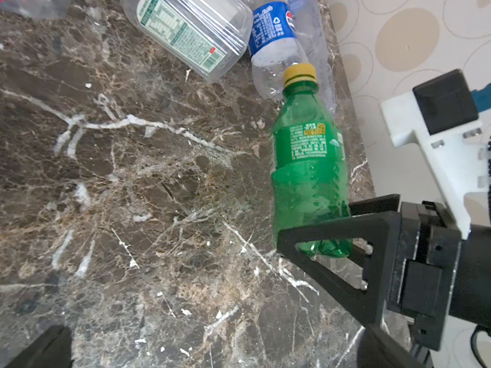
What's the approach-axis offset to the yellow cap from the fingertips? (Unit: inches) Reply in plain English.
About 7.6 inches, forward only.
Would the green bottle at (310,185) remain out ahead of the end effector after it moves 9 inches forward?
no
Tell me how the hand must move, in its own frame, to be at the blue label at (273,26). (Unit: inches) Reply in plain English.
About 2.7 inches to the right, 3.4 inches up and 11.4 inches forward.
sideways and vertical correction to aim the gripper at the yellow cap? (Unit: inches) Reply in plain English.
Move 3.0 inches to the right and 2.1 inches up.
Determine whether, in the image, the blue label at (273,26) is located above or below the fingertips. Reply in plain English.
In the image, the blue label at (273,26) is above the fingertips.
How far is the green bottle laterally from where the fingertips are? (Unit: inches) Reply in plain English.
I'd say 2.9 inches to the right.
